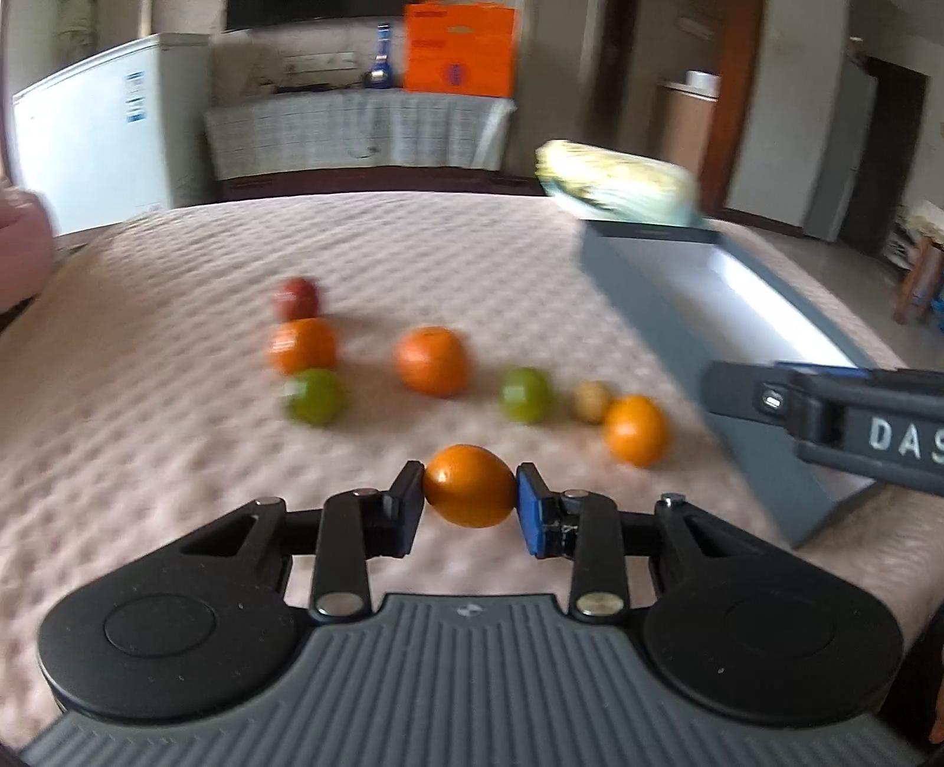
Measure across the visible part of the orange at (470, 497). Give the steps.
Physical span: about 2.8 cm
Opposite edges: (470, 445), (470, 528)
Apparent span = 528 - 445 = 83 px
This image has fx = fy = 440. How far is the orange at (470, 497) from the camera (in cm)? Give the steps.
Depth = focal length * physical span / apparent span = 440 * 2.8 / 83 = 14.8 cm
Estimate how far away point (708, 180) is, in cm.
231.0
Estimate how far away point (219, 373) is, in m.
0.234
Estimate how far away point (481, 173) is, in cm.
167.5
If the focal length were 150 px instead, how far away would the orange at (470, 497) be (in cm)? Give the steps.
Depth = focal length * physical span / apparent span = 150 * 2.8 / 83 = 5.1 cm
